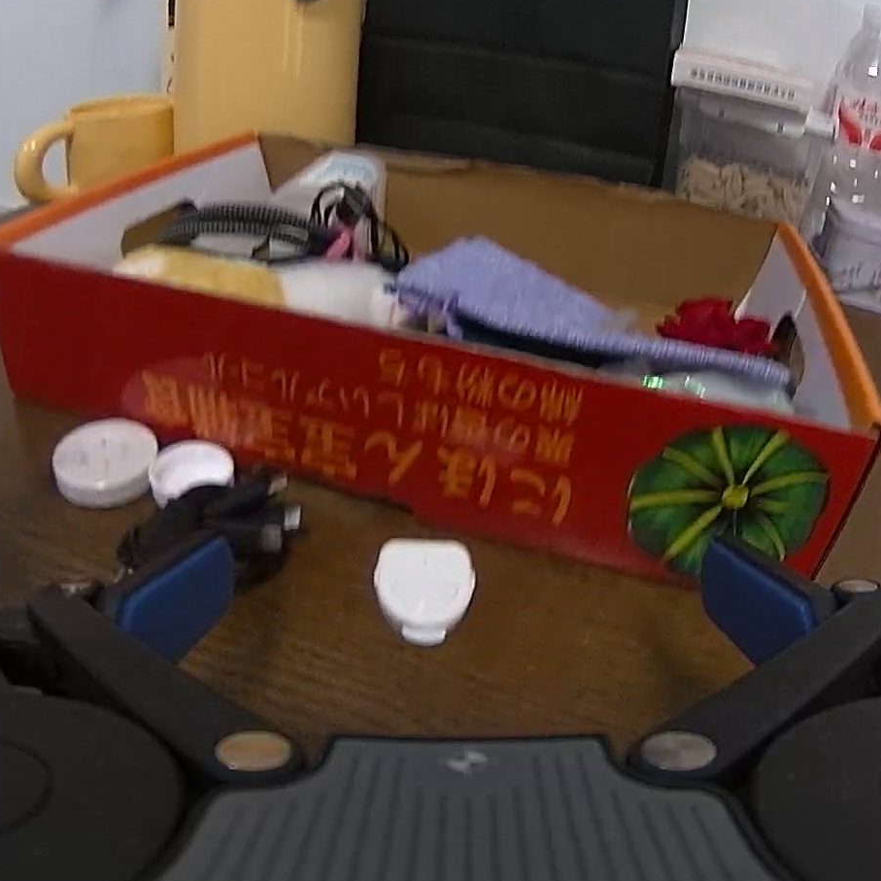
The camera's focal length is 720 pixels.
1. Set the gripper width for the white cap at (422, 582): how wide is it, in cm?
3 cm
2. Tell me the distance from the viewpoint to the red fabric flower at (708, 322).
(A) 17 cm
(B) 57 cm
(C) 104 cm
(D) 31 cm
(D)
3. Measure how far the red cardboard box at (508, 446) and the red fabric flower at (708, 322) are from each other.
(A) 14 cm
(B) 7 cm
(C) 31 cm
(A)
